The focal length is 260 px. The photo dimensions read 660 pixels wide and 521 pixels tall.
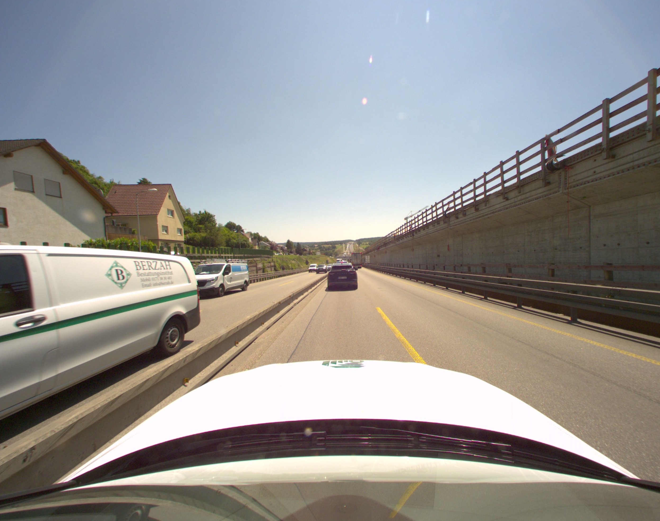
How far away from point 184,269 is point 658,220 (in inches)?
494

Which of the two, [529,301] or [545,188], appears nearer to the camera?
[529,301]

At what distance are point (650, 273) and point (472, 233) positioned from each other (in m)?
10.6

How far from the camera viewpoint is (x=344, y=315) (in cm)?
766

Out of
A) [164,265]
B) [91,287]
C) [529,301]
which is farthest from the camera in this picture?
[529,301]

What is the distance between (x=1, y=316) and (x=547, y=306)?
11456 millimetres

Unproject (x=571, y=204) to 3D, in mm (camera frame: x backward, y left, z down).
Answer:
(-9427, -9189, -2090)

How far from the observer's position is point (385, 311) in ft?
26.4

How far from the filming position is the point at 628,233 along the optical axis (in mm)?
7807

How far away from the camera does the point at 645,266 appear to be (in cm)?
615

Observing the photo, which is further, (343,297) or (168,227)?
(168,227)

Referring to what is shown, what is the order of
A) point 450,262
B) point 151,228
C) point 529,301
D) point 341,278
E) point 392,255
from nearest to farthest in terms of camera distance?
point 529,301 → point 341,278 → point 450,262 → point 151,228 → point 392,255

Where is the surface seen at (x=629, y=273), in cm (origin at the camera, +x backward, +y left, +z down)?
(-784, -958, 41)

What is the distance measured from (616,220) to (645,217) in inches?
32.8

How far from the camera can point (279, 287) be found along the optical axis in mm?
20198

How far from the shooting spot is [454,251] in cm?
2053

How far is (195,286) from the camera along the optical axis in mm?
5436

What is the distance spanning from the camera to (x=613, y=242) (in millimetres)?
8258

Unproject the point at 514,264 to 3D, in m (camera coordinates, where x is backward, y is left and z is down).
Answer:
(-13.34, -9.89, 0.19)

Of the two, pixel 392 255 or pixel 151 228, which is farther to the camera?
pixel 392 255

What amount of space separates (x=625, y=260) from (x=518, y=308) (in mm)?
3858

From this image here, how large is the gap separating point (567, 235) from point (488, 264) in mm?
3624

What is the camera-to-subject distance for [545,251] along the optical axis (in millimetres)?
11170
